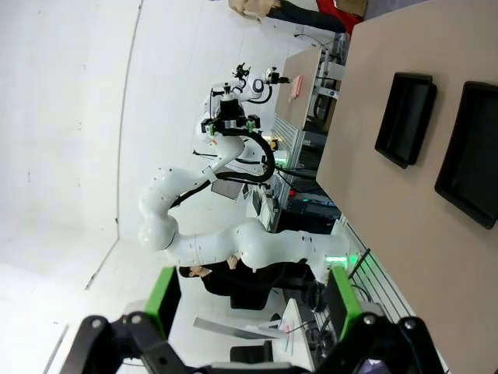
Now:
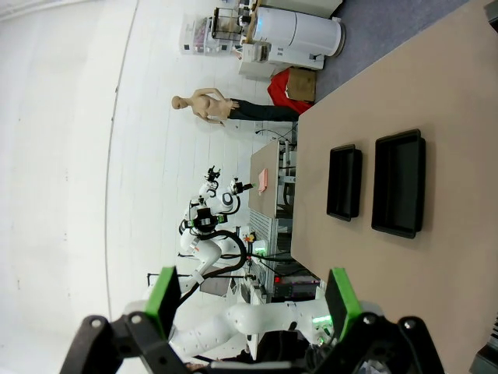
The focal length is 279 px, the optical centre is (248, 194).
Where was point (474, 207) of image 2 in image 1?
out of view
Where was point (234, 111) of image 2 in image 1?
[274, 9]
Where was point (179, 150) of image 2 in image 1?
[209, 43]
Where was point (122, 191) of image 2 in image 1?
[143, 80]
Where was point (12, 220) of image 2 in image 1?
[26, 111]
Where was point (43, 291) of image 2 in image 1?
[53, 182]
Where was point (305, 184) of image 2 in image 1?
[349, 102]
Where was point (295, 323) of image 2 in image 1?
[306, 259]
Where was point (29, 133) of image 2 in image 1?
[48, 23]
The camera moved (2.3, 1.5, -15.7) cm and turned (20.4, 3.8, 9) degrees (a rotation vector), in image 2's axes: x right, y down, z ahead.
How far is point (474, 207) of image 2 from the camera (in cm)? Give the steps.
Match in image 1: out of view, so can't triangulate
Depth ≈ 31.5 cm
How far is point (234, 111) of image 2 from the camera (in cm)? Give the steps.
Match in image 1: (274, 9)
Lens distortion: too large to triangulate
Depth ≈ 324.2 cm
